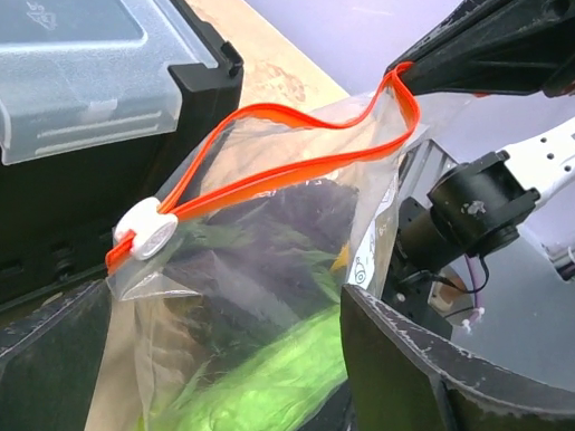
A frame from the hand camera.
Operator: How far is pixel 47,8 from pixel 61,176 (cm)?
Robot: 6.3
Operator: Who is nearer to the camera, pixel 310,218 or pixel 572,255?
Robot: pixel 310,218
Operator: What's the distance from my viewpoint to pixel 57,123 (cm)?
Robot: 14.6
